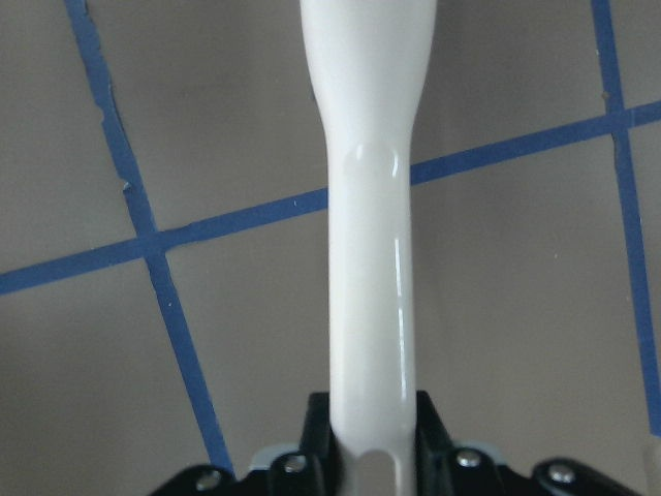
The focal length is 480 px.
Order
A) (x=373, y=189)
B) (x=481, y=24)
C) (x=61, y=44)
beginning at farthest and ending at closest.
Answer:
(x=481, y=24)
(x=61, y=44)
(x=373, y=189)

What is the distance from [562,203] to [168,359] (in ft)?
0.704

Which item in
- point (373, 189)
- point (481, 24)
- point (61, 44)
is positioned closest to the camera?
point (373, 189)

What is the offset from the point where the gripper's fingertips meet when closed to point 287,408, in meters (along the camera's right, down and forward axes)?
(-0.036, 0.024, 0.086)

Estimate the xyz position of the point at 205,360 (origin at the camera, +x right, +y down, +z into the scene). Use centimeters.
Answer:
(-6.5, 5.7, 23.6)

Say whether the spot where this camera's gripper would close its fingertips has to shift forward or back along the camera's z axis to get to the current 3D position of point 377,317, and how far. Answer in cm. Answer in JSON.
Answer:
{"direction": "back", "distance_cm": 2.8}

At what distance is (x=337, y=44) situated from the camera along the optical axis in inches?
5.51

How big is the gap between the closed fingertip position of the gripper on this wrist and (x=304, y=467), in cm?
5.4

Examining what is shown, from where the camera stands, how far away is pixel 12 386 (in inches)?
8.95

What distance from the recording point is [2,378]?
0.742 ft

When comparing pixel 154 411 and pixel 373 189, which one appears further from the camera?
pixel 154 411

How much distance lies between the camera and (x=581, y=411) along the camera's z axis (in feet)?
0.874

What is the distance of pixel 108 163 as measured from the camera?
0.217 metres

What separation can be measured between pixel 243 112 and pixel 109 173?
0.219 feet

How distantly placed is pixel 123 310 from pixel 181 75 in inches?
4.45

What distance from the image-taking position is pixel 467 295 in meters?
0.249

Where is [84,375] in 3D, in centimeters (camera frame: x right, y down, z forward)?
(-12.2, 6.3, 23.1)

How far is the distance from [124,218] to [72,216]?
23mm

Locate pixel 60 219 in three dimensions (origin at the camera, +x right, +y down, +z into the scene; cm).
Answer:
(-12.7, -1.1, 21.8)

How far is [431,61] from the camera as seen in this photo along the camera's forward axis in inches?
9.04

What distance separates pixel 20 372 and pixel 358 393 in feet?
0.608

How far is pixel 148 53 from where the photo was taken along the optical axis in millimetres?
213

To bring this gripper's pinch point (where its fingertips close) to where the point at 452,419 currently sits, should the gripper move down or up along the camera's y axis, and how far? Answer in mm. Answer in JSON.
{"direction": "down", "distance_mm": 34}

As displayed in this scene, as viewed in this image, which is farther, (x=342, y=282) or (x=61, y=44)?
(x=61, y=44)

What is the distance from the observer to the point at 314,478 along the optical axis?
106mm

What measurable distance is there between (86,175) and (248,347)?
4.35 inches

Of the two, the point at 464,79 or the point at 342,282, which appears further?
the point at 464,79
